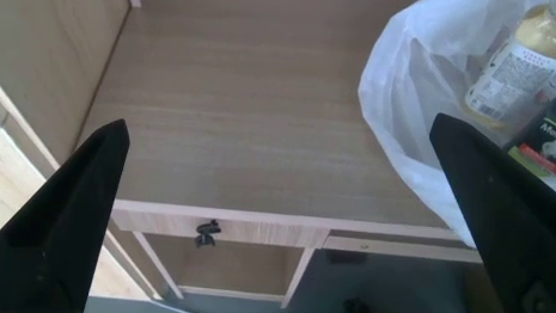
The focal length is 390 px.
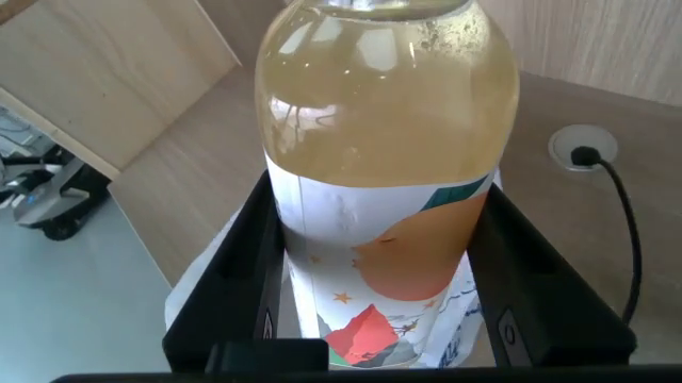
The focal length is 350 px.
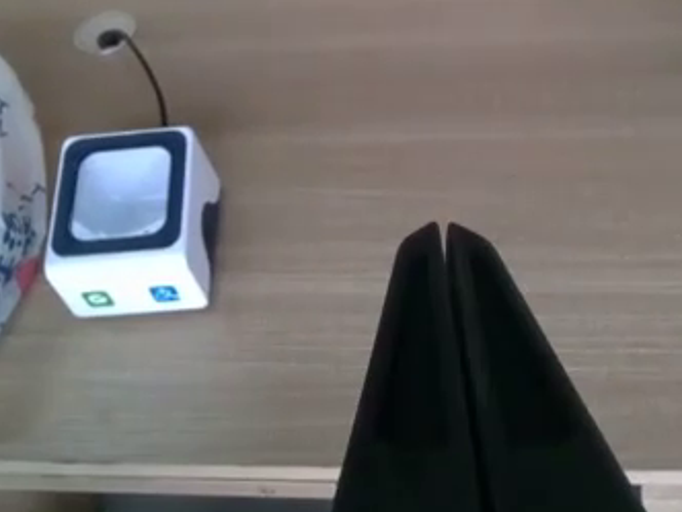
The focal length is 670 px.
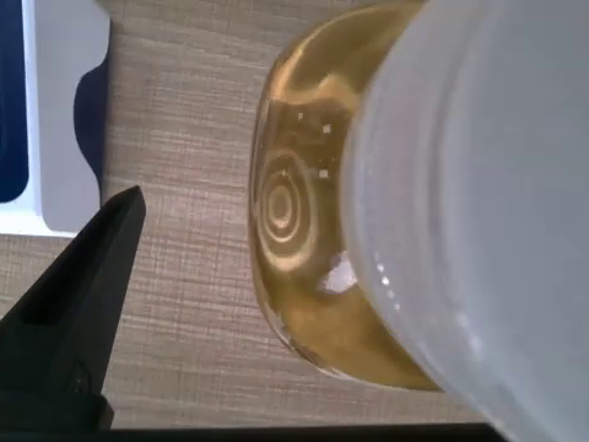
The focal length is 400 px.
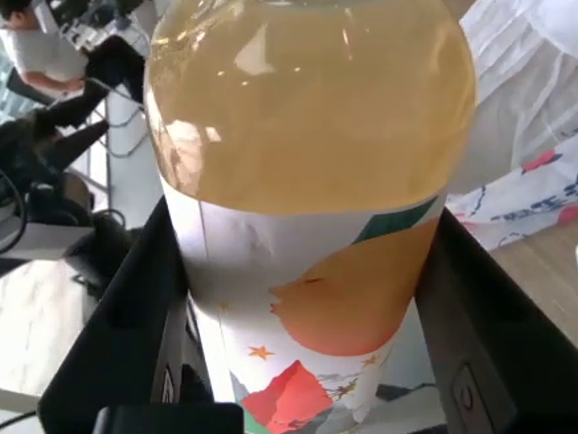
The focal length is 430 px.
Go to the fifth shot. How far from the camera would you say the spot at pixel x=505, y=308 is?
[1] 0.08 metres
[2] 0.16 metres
1
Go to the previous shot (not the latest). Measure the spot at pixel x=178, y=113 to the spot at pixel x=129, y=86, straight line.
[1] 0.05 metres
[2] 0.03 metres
2
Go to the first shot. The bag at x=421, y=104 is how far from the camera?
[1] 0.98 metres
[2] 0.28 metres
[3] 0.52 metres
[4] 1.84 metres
3
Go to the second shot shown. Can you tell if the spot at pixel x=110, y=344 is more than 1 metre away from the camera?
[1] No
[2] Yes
2
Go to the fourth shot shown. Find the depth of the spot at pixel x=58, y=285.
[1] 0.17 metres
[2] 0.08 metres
2
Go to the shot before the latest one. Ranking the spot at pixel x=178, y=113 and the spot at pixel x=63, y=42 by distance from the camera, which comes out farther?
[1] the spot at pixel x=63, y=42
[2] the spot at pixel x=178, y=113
2
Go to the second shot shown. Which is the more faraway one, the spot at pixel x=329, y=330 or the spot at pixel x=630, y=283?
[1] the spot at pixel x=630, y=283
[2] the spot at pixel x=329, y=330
1
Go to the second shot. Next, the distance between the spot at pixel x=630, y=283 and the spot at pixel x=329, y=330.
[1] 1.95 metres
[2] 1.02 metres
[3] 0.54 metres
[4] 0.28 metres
4
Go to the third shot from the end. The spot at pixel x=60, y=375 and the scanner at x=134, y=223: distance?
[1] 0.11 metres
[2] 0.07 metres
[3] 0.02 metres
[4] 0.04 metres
1
